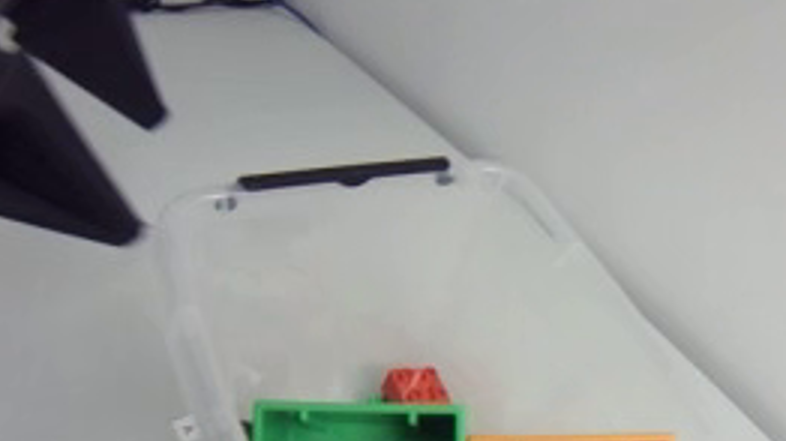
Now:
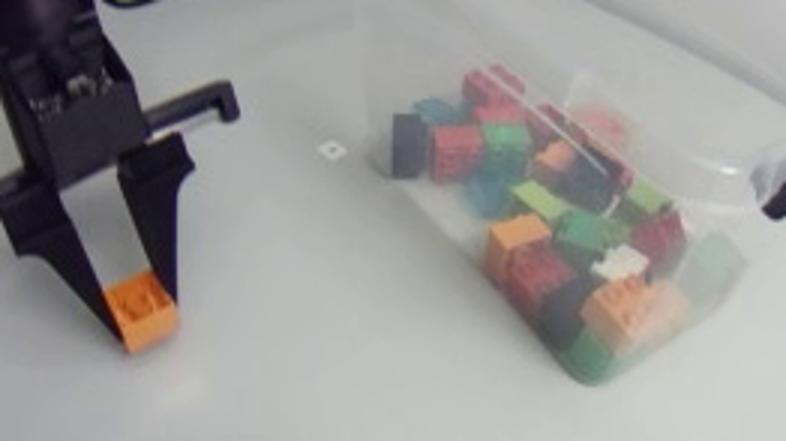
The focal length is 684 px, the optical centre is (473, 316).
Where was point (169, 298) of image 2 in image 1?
out of view
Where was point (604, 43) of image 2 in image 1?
[515, 393]
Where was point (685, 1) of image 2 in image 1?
[618, 392]
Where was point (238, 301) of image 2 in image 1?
out of view
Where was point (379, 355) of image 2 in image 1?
out of view
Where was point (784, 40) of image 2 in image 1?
out of view
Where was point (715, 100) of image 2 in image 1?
out of view
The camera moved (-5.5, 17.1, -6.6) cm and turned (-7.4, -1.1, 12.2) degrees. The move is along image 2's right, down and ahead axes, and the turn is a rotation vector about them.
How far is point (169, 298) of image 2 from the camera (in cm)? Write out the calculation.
Same point in image 1: out of view, so can't triangulate
Estimated depth ~ 33.2 cm
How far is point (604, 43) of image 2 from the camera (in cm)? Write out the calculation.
Same point in image 1: (515, 393)
Lens distortion: too large to triangulate
Estimated depth ~ 42.6 cm
